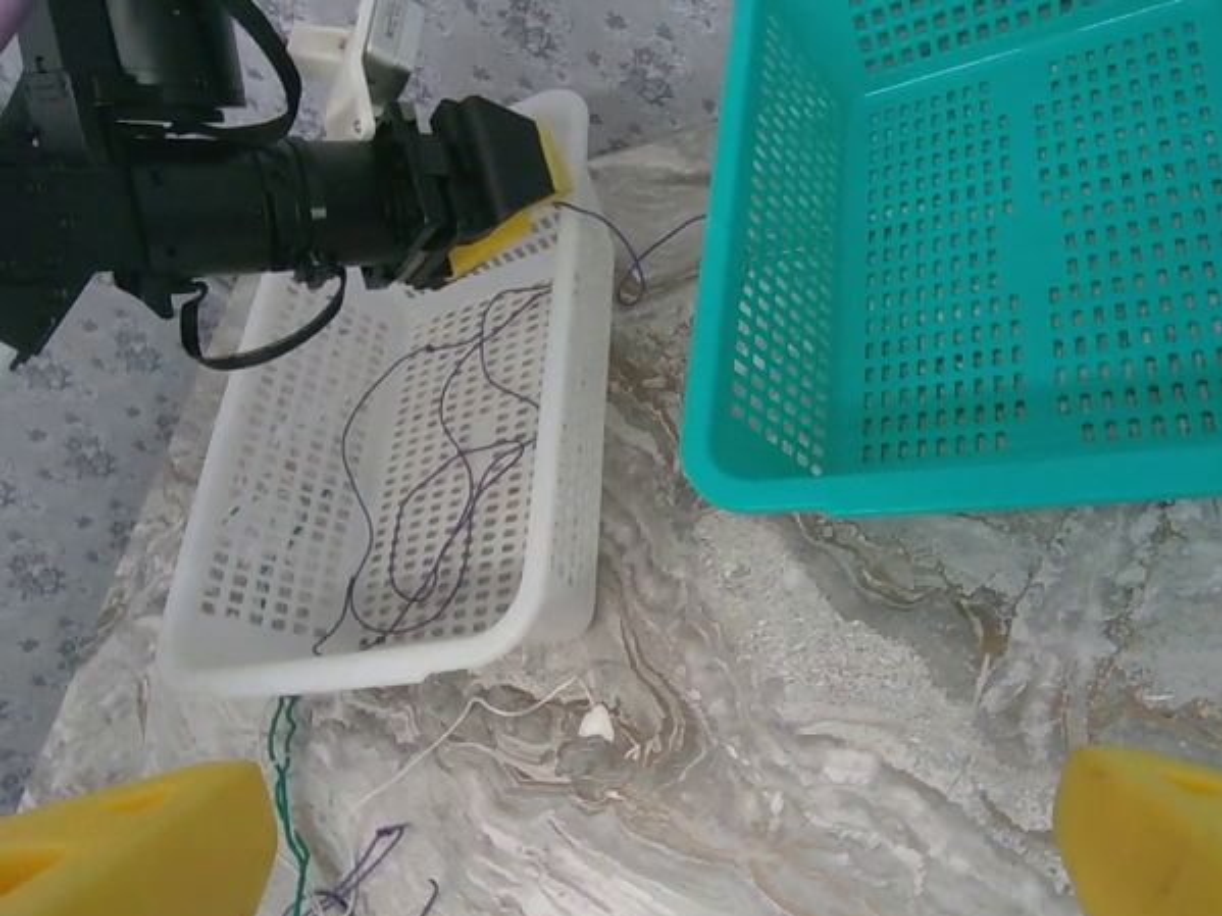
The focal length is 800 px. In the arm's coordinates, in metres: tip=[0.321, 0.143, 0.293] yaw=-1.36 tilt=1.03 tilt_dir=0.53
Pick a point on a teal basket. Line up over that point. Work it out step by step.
Teal basket: pixel (1004, 264)
Going straight down, the gripper lands at: (993, 883)
Gap right in the image: about 0.066 m
Gap up in the image: about 0.280 m
Image right, in the arm's axes = (cos(yaw), sin(yaw)) = (cos(-1.36), sin(-1.36)) = (0.209, -0.978)
Image up, in the arm's axes = (-sin(yaw), cos(yaw)) = (0.978, 0.209)
Move = gap right * image right + gap up * image up = 0.066 * (0.209, -0.978) + 0.280 * (0.978, 0.209) = (0.288, -0.006) m
Goal = tip + move = (0.321, 0.143) + (0.288, -0.006) = (0.609, 0.137) m
Length of the move = sqrt(0.288^2 + (-0.006)^2) = 0.288 m
Already lined up (within 0.02 m)? 0.288 >= 0.02, so no
